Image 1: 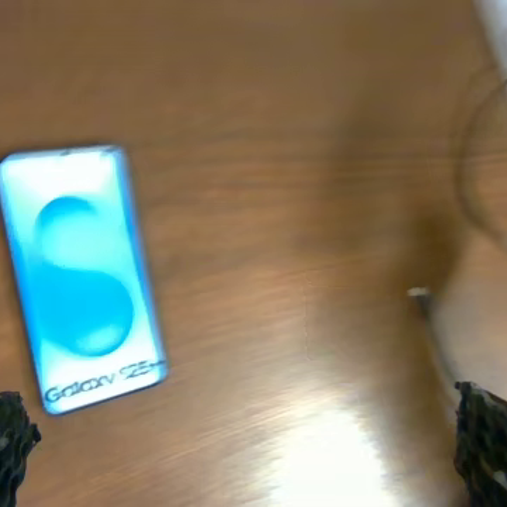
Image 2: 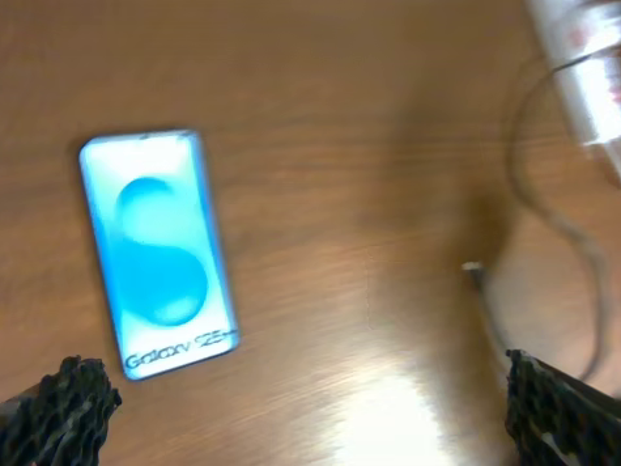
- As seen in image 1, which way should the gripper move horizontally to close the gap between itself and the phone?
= left
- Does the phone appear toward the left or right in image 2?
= left
